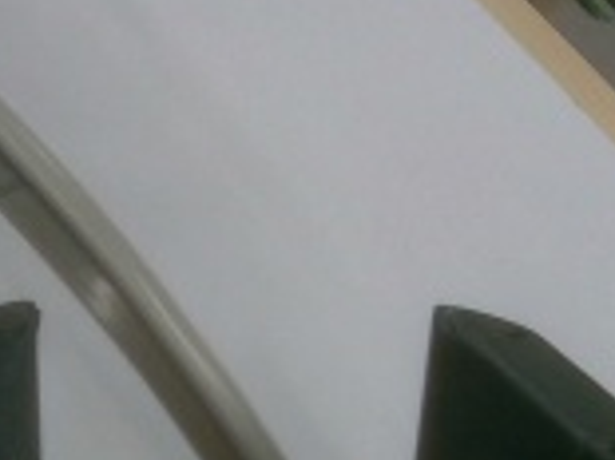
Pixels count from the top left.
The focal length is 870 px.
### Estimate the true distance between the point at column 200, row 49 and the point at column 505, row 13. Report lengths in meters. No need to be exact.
0.21 m

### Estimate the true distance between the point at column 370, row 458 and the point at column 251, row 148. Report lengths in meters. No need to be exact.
0.10 m

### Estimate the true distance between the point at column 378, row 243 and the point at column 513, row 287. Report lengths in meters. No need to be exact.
0.05 m

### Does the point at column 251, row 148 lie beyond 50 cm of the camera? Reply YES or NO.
NO

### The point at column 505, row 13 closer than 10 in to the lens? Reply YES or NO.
NO

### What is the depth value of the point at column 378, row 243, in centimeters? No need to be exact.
25 cm

